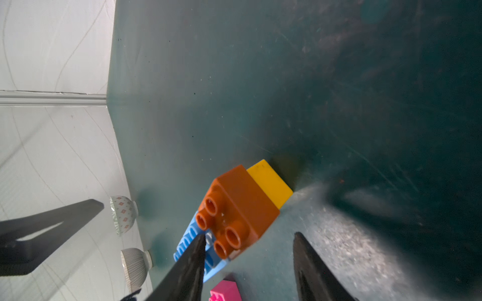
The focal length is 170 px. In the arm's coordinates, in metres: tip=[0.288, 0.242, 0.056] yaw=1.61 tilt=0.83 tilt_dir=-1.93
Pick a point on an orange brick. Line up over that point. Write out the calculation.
Orange brick: pixel (240, 206)
Spot straight below the gripper: (244, 244)
Gap right in the picture ≈ 0.005 m (measured parallel to the ground, though from here the point appears left of the landing spot)
Gap up in the picture ≈ 0.027 m
Picture right, in the arm's axes = (cos(yaw), sin(yaw)) = (cos(1.61), sin(1.61)) = (-0.039, 0.999)
Picture up, in the arm's axes = (-sin(yaw), cos(yaw)) = (-0.999, -0.039)
Move = gap right · picture right + gap up · picture up = 0.005 · (-0.039, 0.999) + 0.027 · (-0.999, -0.039) = (-0.027, 0.004) m
New position = tip + move = (0.288, 0.242) + (-0.027, 0.004) = (0.261, 0.246) m
Length of the move = √((-0.027)² + 0.004²) = 0.027 m
Lined up already (within 0.02 m)? 0.027 ≥ 0.02, so no
